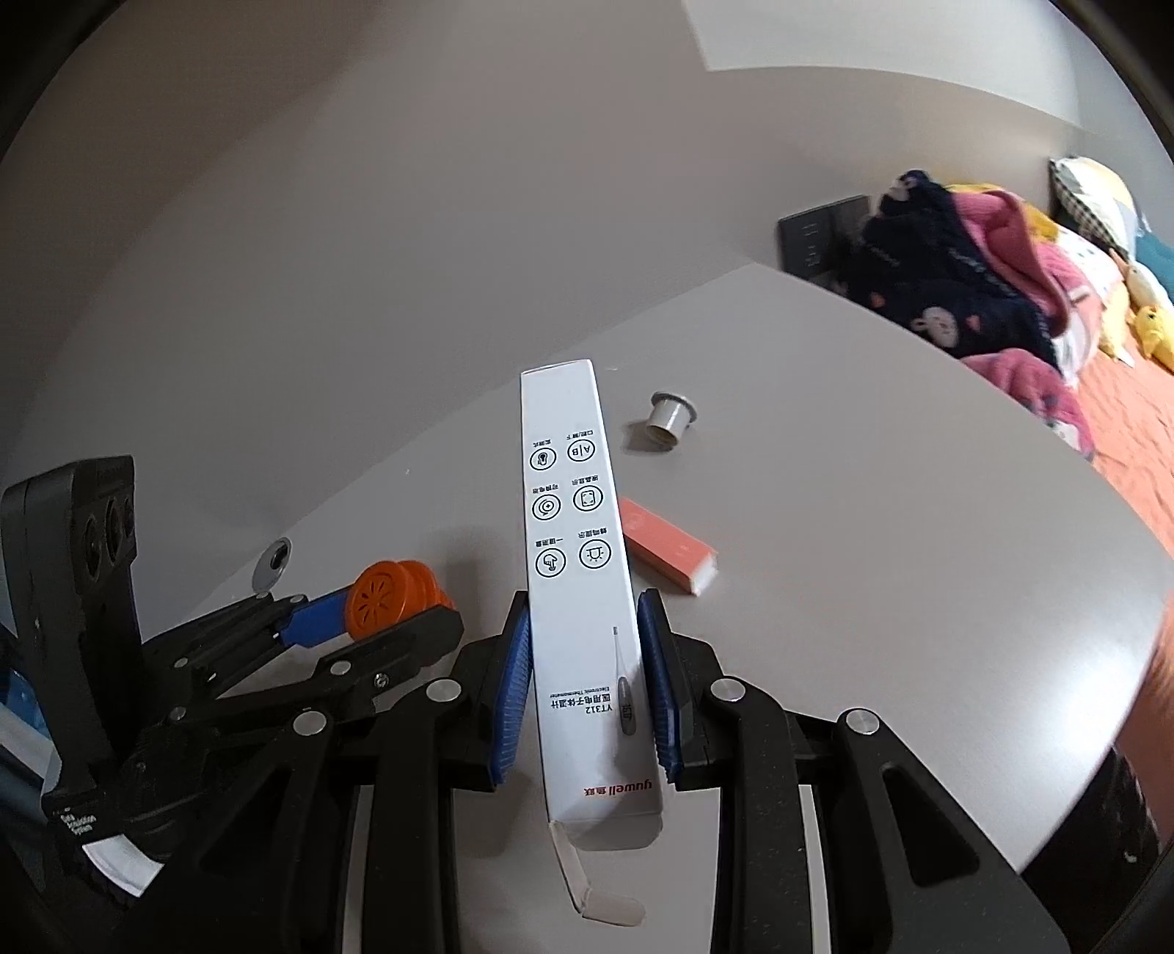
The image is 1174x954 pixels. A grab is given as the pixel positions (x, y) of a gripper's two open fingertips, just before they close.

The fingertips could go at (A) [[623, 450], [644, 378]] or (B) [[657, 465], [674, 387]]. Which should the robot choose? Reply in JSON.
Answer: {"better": "B", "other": "misses"}

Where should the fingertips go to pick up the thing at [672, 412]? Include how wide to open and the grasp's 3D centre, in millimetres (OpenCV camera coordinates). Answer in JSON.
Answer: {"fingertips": [[633, 433], [712, 411]], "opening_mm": 55, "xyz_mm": [57, -48, 295]}

